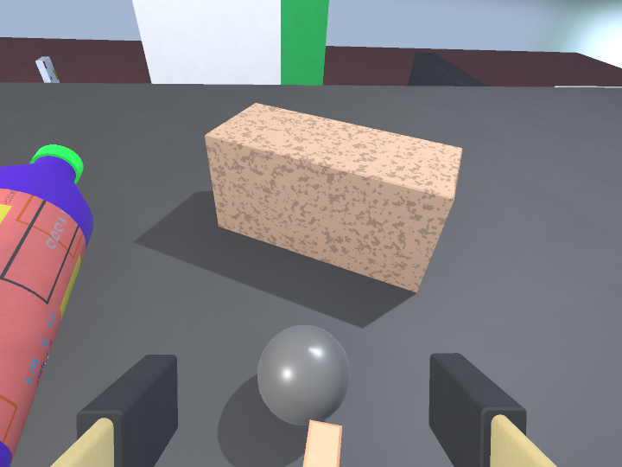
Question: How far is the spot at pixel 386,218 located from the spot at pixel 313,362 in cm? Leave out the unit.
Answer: 9.7

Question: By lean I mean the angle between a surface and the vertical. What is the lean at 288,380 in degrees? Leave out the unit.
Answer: 51

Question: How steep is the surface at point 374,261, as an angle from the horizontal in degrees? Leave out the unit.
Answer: 90

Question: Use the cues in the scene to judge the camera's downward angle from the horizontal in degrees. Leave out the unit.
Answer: 41

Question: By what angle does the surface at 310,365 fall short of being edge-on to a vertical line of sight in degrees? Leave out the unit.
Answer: 68

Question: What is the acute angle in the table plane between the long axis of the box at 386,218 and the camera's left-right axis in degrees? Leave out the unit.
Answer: 23

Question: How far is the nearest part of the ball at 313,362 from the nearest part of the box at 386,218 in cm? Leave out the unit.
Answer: 7.0

